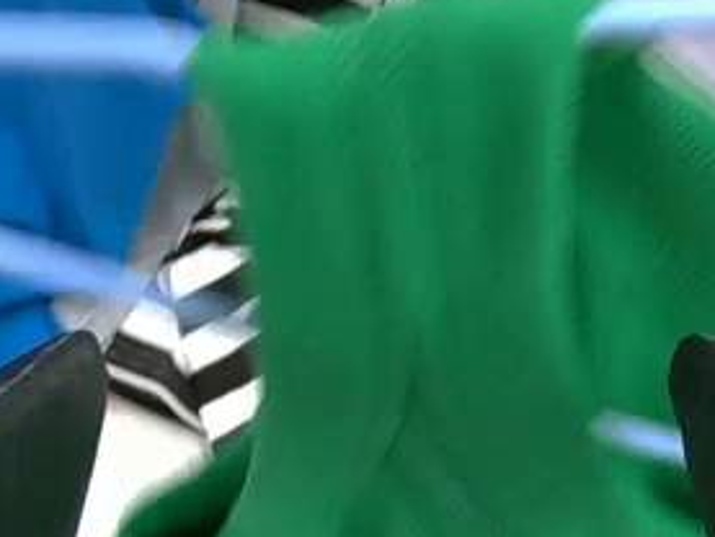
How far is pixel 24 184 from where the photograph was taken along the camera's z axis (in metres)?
0.489

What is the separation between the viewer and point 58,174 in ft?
1.531

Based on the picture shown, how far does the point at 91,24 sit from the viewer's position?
39.1cm

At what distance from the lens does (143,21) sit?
1.290 ft

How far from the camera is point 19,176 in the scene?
0.488 m

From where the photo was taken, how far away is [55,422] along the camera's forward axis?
0.419 feet

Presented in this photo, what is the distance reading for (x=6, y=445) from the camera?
112mm

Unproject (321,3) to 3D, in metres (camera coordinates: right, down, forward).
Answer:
(-0.018, -0.131, 0.497)

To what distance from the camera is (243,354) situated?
0.543 metres

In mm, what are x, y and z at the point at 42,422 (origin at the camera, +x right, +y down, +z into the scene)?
(-38, 18, 124)

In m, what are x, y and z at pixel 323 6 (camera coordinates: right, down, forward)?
(-0.016, -0.130, 0.498)

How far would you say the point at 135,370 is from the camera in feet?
1.727
